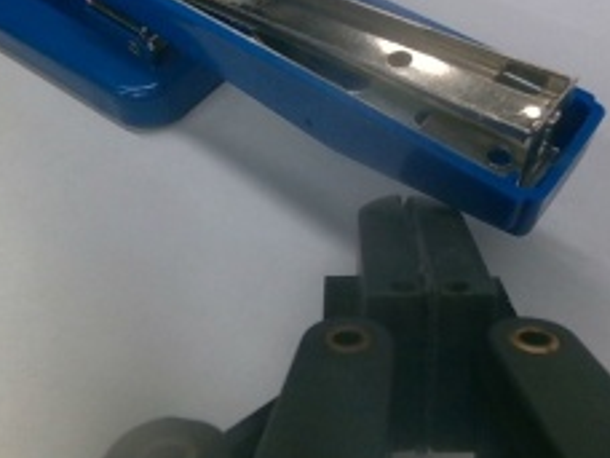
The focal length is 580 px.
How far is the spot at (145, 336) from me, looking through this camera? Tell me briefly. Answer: The depth of the spot at (145, 336) is 113mm.
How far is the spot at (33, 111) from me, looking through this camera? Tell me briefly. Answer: The depth of the spot at (33, 111) is 144mm.
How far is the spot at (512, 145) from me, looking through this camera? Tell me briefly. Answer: The depth of the spot at (512, 145) is 82mm.
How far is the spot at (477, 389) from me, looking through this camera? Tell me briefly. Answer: The depth of the spot at (477, 389) is 72mm.
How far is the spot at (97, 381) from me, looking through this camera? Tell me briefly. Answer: The depth of the spot at (97, 381) is 110mm.
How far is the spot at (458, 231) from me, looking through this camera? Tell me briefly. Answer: The depth of the spot at (458, 231) is 85mm.
